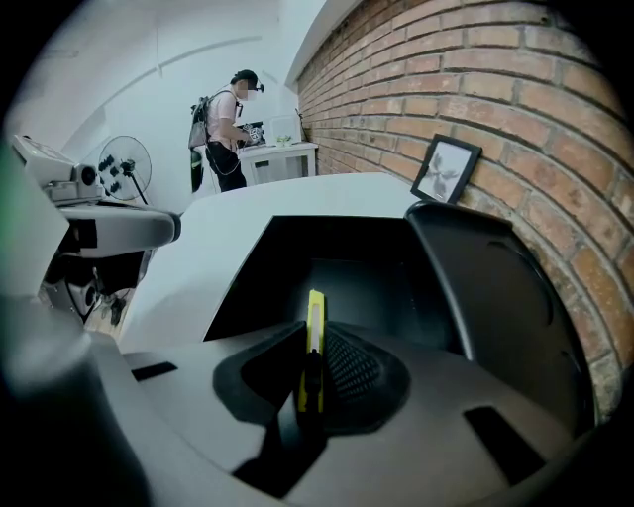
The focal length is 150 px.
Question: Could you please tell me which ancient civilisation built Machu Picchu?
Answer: The Inca

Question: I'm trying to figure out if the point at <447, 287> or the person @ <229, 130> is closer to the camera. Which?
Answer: the point at <447, 287>

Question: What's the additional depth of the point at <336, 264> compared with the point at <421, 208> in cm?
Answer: 5.5 centimetres

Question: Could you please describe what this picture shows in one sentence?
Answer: A gripper holds a yellow and black tool in front of an open black box on a white table, with a brick wall to the right and a person wearing a backpack standing in the background.

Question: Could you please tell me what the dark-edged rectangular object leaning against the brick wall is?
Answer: A framed picture

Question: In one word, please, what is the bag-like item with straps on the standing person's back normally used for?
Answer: Carrying

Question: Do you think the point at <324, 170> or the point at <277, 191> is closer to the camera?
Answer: the point at <277, 191>

